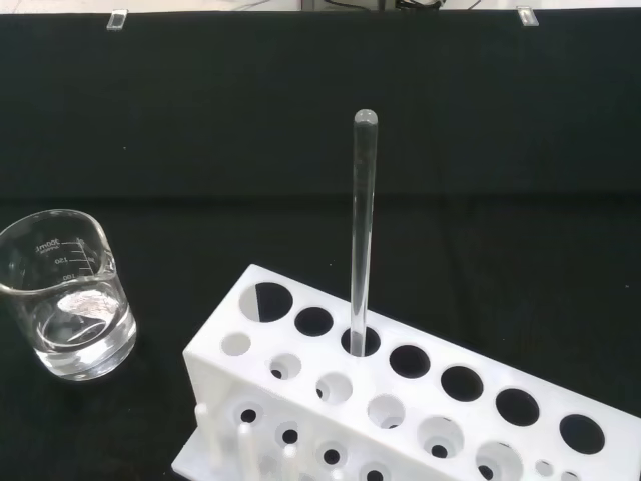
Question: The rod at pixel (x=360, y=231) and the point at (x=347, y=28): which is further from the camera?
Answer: The point at (x=347, y=28)

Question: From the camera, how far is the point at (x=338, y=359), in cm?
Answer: 32.3 cm

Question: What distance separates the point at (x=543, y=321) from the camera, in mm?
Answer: 448 mm

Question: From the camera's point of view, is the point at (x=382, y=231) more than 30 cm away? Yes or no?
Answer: Yes

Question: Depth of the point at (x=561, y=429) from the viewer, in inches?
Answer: 12.0 in

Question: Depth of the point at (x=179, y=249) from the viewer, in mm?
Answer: 493 mm

